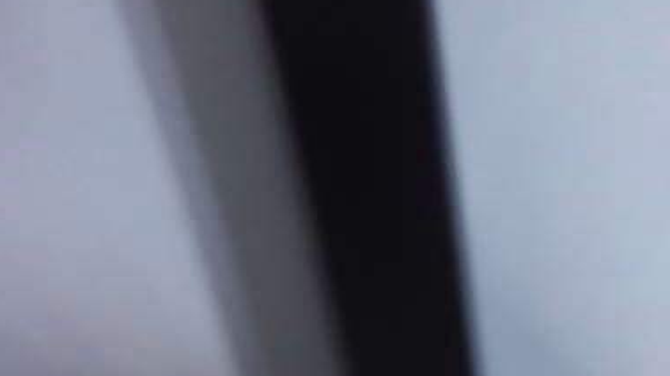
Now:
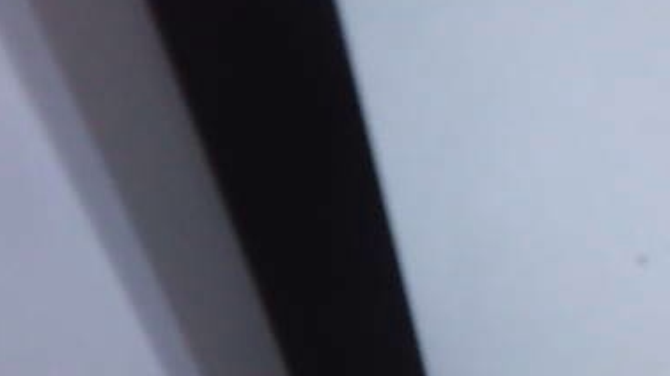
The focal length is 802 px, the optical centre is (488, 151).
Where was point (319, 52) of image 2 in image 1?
moved
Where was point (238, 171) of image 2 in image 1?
moved
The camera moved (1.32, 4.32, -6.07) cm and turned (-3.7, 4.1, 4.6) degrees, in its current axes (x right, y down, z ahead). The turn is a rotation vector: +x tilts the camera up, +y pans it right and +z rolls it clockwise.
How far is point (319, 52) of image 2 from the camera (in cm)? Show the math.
In image 1: it moved, so can't triangulate
Estimated depth ≈ 7.7 cm
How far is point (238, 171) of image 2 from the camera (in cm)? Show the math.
In image 1: it moved, so can't triangulate
Estimated depth ≈ 8.1 cm
